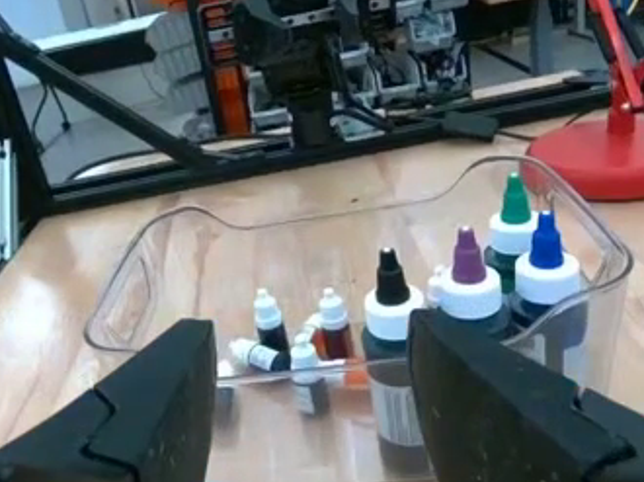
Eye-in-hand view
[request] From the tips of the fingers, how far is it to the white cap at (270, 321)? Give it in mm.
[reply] 282 mm
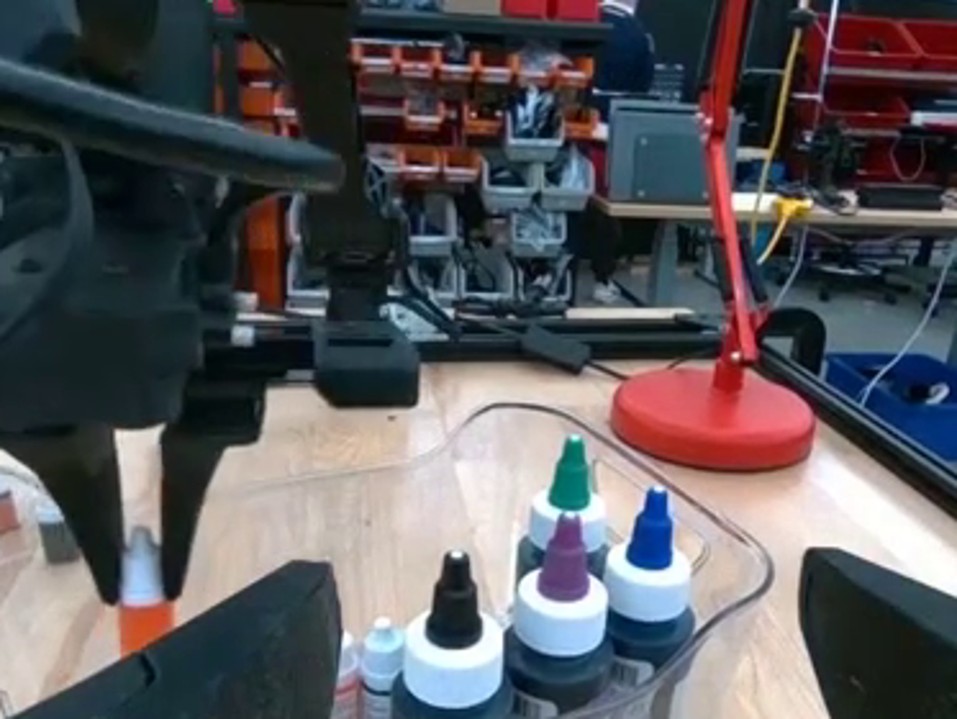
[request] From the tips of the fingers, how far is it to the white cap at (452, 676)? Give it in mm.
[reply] 122 mm
